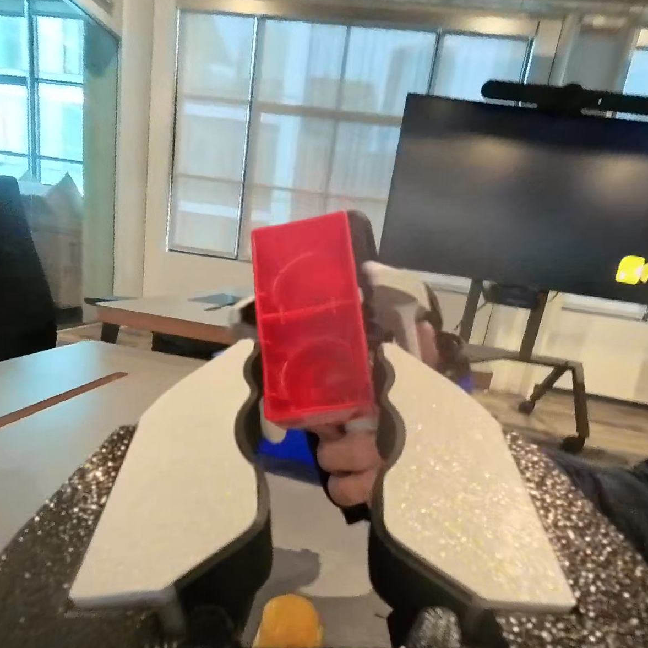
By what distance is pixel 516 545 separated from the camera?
0.066m

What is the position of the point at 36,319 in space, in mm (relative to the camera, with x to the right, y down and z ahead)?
(-804, 3, 1239)

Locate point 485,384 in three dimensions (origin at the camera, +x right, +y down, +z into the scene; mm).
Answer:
(749, 307, 2041)

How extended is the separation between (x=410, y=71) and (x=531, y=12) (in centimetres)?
92.1

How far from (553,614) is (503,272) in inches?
118.96

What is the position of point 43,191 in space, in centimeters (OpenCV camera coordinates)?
(-233.0, -103.7, 382.9)

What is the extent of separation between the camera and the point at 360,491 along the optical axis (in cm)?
23.7

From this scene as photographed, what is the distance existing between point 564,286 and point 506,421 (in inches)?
37.60

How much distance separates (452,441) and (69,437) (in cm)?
47.6

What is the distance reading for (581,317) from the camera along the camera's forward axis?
3.822m

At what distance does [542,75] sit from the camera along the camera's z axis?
3742 mm

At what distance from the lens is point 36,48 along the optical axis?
4.169 meters

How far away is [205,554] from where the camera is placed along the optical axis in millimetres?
63

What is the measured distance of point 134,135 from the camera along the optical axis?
13.787ft

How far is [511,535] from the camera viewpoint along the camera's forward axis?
68 millimetres

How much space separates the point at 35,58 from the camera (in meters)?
4.175
